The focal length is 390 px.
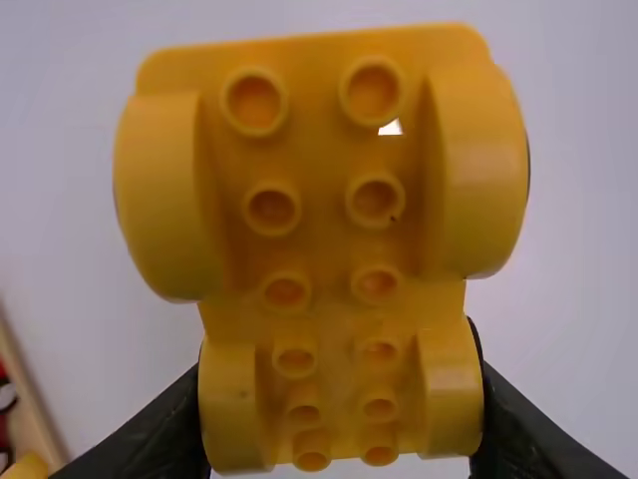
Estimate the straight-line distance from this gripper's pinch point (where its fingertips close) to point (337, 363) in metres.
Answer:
0.016

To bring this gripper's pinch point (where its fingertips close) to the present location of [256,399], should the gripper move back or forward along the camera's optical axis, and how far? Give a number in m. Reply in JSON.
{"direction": "back", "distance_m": 0.019}

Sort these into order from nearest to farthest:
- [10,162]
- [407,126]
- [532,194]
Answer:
[407,126] → [532,194] → [10,162]

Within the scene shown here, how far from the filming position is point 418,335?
0.079m

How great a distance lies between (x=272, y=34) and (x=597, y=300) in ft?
0.964

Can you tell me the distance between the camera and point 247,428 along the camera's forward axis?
0.076 meters

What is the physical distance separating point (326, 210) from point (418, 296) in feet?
0.084

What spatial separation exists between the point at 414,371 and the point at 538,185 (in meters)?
0.234

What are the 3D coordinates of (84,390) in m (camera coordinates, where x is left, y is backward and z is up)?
(0.178, -0.281, -0.107)

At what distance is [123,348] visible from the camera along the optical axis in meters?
0.281

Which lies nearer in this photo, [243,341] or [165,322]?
[243,341]

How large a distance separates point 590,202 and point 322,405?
0.270 metres

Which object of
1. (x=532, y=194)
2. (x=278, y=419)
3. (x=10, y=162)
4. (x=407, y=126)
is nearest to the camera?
(x=407, y=126)

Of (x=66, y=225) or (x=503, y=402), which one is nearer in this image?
(x=503, y=402)

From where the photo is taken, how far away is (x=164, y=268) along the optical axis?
6.1 centimetres

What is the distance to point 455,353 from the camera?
77mm

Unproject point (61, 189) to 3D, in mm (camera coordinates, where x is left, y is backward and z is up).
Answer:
(199, -288, 41)

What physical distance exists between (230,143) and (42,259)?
29.9 centimetres

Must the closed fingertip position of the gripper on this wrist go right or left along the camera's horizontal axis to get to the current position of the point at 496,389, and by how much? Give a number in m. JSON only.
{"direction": "right", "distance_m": 0.033}

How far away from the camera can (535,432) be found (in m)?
0.063

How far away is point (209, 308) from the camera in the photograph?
0.076 metres

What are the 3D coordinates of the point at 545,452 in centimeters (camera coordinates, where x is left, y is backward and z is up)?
(-3.3, -5.8, -3.2)

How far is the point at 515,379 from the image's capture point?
26.3 centimetres

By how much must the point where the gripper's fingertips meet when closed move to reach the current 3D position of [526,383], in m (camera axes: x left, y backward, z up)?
(-0.135, -0.168, -0.061)

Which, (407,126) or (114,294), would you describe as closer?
(407,126)

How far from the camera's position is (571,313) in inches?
10.30

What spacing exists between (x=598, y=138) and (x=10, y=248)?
431 mm
